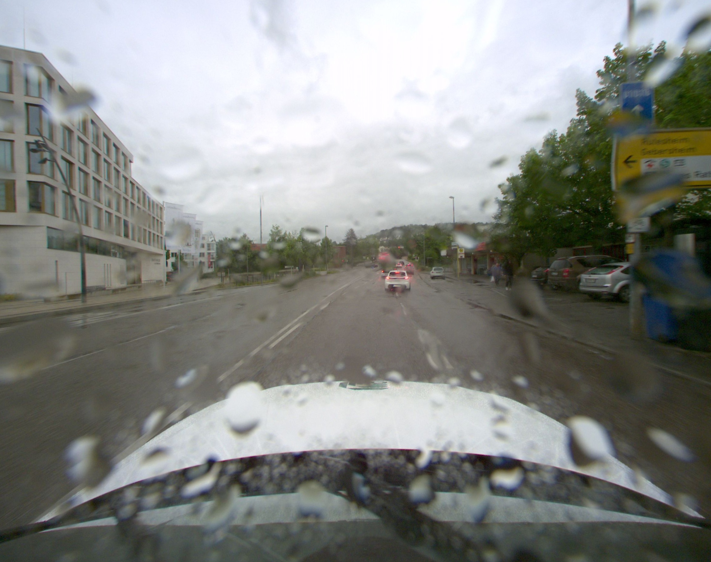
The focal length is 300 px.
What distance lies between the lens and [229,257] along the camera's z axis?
7746 centimetres

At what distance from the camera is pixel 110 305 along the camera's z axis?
45.0 ft

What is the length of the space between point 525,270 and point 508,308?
2181 cm

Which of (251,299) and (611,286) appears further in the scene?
(251,299)

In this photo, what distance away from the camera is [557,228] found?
20.8 metres

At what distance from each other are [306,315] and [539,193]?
18.7 m

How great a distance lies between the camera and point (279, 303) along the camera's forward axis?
13.6m

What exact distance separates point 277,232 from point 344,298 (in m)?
21.2

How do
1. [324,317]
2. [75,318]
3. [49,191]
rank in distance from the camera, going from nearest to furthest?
1. [324,317]
2. [75,318]
3. [49,191]

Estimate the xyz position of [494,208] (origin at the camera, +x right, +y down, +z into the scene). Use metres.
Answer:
(13.32, -6.81, 27.86)

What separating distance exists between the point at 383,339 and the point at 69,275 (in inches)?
1439

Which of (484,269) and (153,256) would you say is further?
(153,256)

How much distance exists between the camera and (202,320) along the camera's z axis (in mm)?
9297

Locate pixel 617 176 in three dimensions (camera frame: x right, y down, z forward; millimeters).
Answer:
(5349, -2106, 5894)

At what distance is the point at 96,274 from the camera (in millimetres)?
35131

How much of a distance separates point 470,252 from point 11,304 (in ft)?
159

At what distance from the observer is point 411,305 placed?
12.3 meters

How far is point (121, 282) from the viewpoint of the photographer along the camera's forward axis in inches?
1796

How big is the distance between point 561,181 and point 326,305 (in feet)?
29.3

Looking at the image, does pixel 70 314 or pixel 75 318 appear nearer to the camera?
pixel 75 318

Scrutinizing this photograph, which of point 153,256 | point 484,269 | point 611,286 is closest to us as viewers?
point 611,286

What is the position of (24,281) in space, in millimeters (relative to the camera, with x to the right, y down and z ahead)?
(-28004, -9, 25484)

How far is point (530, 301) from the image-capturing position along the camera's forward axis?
1225cm
